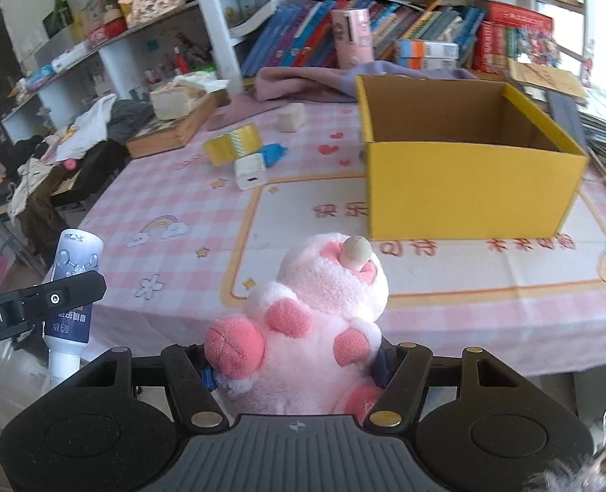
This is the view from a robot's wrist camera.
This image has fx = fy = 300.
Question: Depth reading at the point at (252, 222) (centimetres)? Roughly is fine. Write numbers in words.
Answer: Thirty-seven centimetres.

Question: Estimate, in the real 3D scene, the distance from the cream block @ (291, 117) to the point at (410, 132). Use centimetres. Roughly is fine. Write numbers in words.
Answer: Twenty-one centimetres.

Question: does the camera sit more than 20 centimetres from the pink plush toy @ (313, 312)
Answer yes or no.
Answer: No.

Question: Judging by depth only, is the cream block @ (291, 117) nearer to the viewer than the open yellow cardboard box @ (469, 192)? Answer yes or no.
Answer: No.

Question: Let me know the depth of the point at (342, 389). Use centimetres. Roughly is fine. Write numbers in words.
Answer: Nine centimetres.

